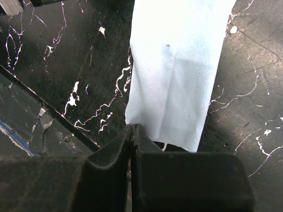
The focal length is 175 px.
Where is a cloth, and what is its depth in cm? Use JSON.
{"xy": [177, 75], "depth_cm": 13.1}
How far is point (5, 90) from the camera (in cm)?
20.8
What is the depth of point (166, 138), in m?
0.146
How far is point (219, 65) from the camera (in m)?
0.120
